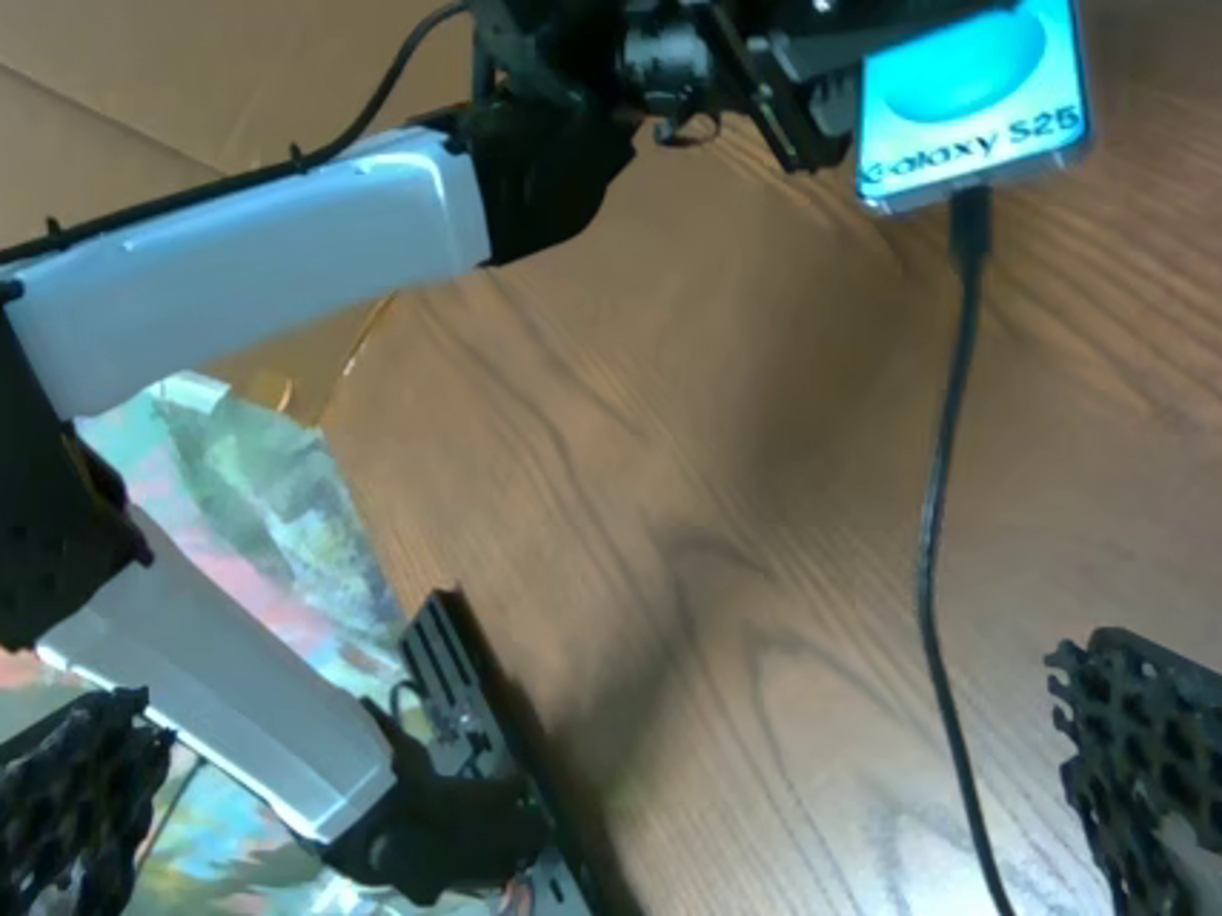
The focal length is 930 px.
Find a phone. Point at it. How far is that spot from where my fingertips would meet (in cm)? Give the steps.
Where the fingertips would meet: at (570, 737), depth ≈ 9.5 cm
Phone: at (971, 90), depth ≈ 29.2 cm
Ahead = object depth − fingertip depth = 29.2 − 9.5 = 19.7 cm
Right of the fingertips ≈ 12.6 cm
Down from the fingertips ≈ -13.2 cm
Total distance = √(ahead² + right² + down²) = √(19.7² + 12.6² + (-13.2)²) = 26.9 cm
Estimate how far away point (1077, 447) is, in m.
0.432
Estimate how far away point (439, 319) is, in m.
0.897
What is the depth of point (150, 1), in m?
0.753
